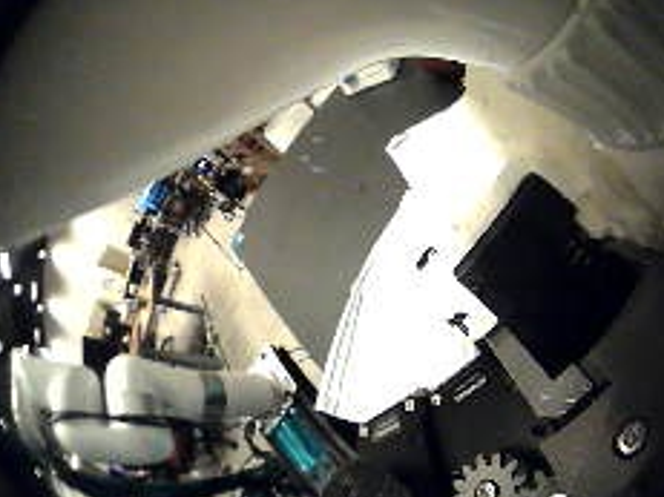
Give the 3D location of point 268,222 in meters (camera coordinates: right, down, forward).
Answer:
(-0.161, -0.065, 0.549)

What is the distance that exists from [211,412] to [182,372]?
0.281 ft

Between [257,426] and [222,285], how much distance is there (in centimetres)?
214.7

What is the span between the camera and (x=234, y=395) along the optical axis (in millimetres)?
346

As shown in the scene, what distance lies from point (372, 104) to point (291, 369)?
25.42 inches

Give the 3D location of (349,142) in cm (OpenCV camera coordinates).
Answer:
(3.5, -24.3, 46.7)

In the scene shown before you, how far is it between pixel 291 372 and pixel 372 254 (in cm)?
31.9

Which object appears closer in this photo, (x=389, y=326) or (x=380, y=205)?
(x=389, y=326)

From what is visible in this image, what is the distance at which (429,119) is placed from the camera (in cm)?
31.7

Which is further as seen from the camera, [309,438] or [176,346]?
[176,346]

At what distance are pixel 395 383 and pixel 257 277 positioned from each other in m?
0.374

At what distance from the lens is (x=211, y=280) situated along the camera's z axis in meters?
2.545

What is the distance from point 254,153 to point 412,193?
1.280 metres

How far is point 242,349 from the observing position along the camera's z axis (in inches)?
66.75

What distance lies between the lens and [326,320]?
1.073ft

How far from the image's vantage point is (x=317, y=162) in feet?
1.686

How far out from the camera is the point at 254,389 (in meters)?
0.382

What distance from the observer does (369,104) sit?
48.1 cm

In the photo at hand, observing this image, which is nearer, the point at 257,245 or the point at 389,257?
the point at 389,257

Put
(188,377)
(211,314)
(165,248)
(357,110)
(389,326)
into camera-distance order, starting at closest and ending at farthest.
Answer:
(389,326)
(188,377)
(357,110)
(211,314)
(165,248)

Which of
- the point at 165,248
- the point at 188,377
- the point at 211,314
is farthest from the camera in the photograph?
the point at 165,248

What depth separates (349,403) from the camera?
224 millimetres

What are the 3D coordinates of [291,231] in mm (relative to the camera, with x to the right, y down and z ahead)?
(-87, -36, 469)
